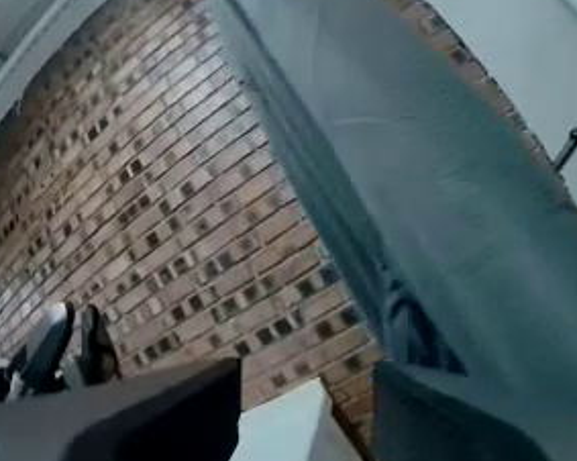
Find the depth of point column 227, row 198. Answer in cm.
Seen from the camera, point column 227, row 198 lies at a depth of 87.5 cm.

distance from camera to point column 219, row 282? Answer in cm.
In this image, the depth of point column 219, row 282 is roughly 88.2 cm.

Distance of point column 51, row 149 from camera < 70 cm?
Nope

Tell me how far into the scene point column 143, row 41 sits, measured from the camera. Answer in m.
From the viewpoint of this photo, point column 143, row 41 is 0.964 m away.

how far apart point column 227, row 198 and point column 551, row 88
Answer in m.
distance from point column 227, row 198 to point column 551, row 88 is roughly 0.867 m

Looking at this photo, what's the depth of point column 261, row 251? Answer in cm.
The distance between the lens and point column 261, row 251 is 85.0 cm.

